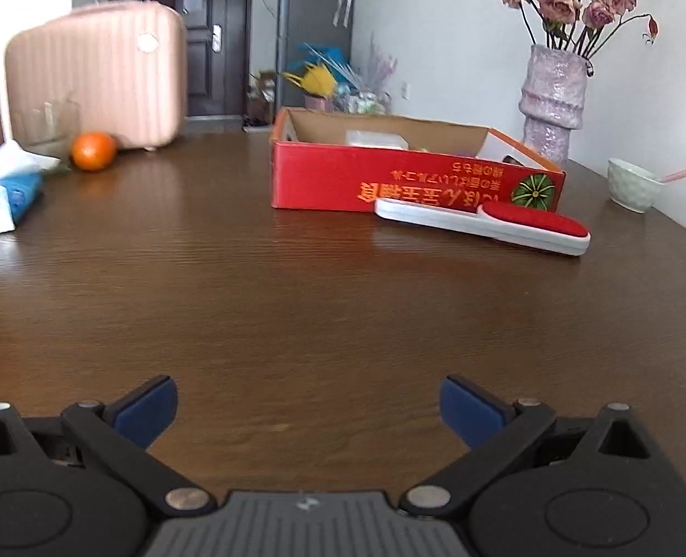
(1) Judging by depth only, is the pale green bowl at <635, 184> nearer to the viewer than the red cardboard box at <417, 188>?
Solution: no
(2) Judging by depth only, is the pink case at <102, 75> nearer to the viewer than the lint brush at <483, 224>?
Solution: no
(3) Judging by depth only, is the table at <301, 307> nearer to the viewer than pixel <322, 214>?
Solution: yes
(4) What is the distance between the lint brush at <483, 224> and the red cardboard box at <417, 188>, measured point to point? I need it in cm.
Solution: about 7.6 cm
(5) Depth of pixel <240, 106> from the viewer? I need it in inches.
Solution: about 173.5 in
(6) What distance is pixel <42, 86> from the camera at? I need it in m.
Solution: about 0.452 m
